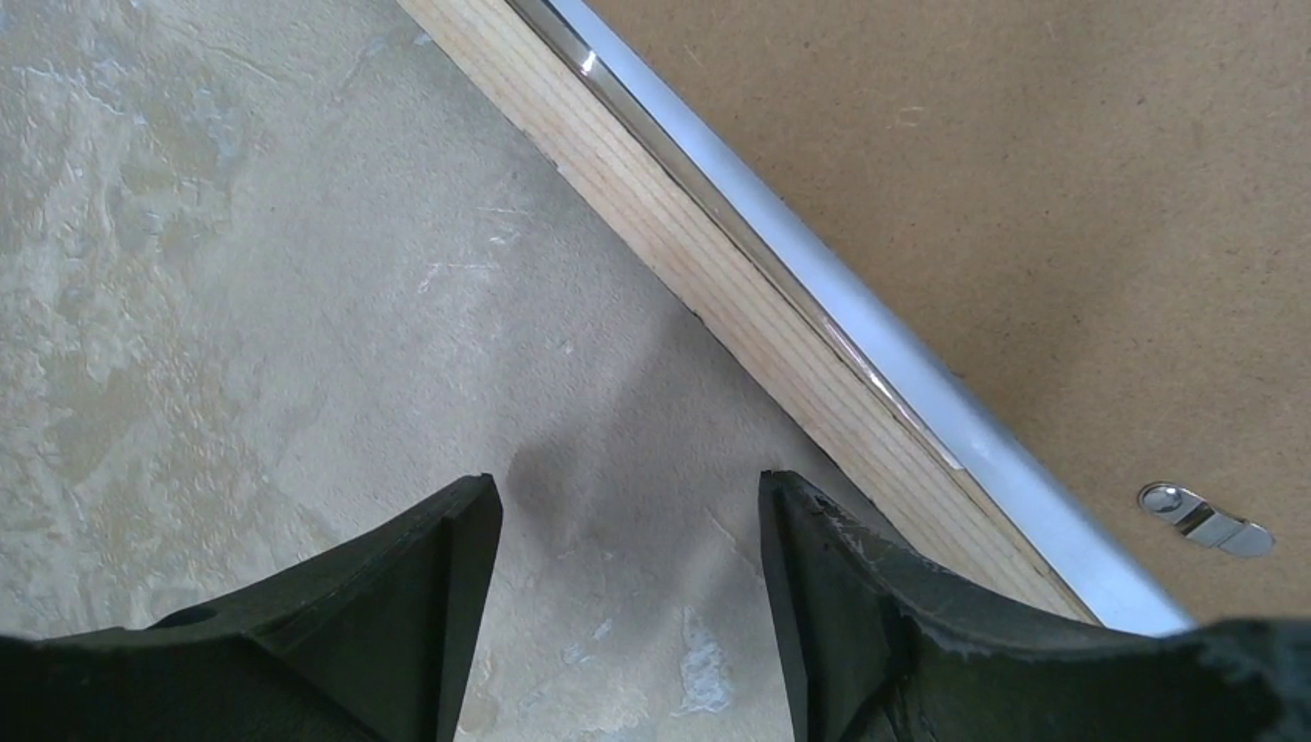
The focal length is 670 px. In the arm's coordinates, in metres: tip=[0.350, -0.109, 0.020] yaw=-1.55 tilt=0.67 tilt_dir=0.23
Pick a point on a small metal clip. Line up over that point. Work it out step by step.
Small metal clip: at (1208, 526)
Going straight down, the gripper lands at: (636, 480)
Gap right in the image ≈ 0.118 m
Gap up in the image ≈ -0.002 m
Image right, in the arm's axes = (cos(yaw), sin(yaw)) = (cos(-1.55), sin(-1.55)) = (0.021, -1.000)
Image up, in the arm's axes = (-sin(yaw), cos(yaw)) = (1.000, 0.021)
Move = gap right · image right + gap up · image up = 0.118 · (0.021, -1.000) + (-0.002) · (1.000, 0.021) = (0.000, -0.118) m
Goal = tip + move = (0.350, -0.109) + (0.000, -0.118) = (0.350, -0.227) m
Distance to move = √(0.000² + (-0.118)²) = 0.118 m
Lined up before the move (within 0.02 m)? 0.118 ≥ 0.02, so no
